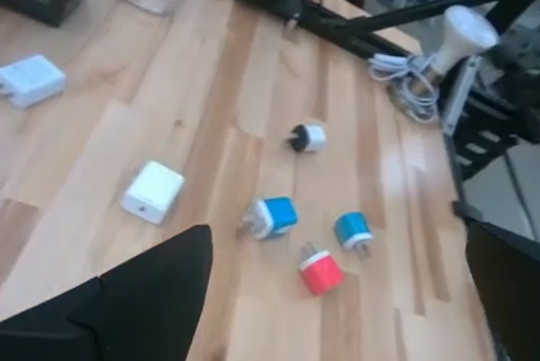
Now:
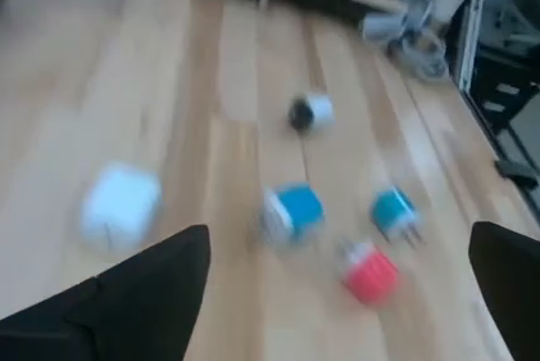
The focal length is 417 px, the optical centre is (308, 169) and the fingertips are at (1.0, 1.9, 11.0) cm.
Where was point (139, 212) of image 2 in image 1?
[164, 200]
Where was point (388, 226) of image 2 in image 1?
[345, 240]
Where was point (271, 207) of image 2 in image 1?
[259, 210]
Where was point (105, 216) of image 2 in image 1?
[141, 200]
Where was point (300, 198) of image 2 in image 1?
[282, 207]
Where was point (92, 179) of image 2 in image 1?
[132, 167]
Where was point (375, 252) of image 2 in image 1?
[330, 258]
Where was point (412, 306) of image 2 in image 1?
[348, 303]
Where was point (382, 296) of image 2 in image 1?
[328, 292]
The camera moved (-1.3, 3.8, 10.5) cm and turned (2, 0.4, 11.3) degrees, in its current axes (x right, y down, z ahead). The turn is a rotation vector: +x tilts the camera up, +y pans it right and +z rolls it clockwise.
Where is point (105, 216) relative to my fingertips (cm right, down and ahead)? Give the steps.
In image 1: (141, 200)
Lens distortion: small
Corrected for the turn = (141, 200) rotated by (-2, -0.4, -11.3) degrees = (148, 247)
Shift in x = 148 - 105 = 43 px
Pixels from centre = 148 - 308 = -160 px
Depth = (focal length × move right - pixels from centre × move ahead) / shift = (417 × (-1.3) - (-160) × 10.5) / 43 = (-542.1 - (-1680)) / 43 = 1137.9 / 43 = 26.5 cm
Right of the camera = (x - centre x) × depth / focal length = (105 - 308) × 26.5 / 417 = -12.9 cm
Down from the camera = (y - centre y) × depth / focal length = (216 - 169) × 26.5 / 417 = 3.0 cm
From the fingertips = (right, down, depth) - fingertips = (-12.9, 3.0, 26.5) - (1.0, 1.9, 11.0) = (-13.9, 1.1, 15.5) cm
Would the fingertips close on that exact spot? no
